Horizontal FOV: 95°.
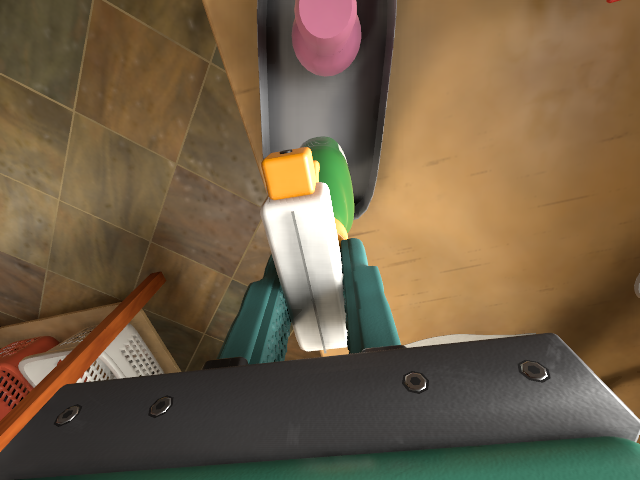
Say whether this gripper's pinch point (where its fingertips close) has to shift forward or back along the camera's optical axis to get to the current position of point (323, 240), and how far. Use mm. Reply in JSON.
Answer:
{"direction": "back", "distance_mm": 50}

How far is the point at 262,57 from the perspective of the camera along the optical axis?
0.299 meters

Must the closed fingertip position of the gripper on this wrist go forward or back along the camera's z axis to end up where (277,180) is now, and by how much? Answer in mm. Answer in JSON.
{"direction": "back", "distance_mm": 56}

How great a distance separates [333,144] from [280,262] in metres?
0.178

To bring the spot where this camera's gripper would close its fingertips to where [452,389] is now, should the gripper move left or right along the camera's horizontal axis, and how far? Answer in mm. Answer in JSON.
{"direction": "right", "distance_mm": 24}

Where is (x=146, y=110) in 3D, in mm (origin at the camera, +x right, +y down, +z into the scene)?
(-691, -516, 1180)

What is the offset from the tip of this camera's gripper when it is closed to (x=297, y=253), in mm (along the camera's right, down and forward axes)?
(-7, -6, -47)

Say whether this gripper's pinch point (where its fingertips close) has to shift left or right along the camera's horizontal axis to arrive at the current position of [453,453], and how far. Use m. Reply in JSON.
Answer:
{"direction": "right", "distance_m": 0.020}

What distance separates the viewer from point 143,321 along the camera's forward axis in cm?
141.5

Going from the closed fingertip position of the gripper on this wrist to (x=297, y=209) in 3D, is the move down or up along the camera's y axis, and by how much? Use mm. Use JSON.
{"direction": "up", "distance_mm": 21}

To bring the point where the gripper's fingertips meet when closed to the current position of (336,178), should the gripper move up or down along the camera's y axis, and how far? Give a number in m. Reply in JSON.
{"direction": "up", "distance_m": 0.054}

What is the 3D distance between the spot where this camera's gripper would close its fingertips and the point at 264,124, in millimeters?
226

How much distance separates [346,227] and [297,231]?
0.131 m

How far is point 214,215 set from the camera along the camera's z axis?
53.75 inches

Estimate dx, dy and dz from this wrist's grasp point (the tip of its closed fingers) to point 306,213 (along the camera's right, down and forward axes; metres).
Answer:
(-0.004, -0.019, -0.054)

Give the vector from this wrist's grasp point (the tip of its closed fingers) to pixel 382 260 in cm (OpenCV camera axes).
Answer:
(8.9, 1.9, 26.8)

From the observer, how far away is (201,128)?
1.203 meters

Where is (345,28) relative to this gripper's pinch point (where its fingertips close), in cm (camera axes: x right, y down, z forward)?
(1.7, -15.0, 4.3)

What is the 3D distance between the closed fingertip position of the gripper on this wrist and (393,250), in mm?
281

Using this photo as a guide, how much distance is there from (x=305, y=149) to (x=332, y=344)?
8.1cm
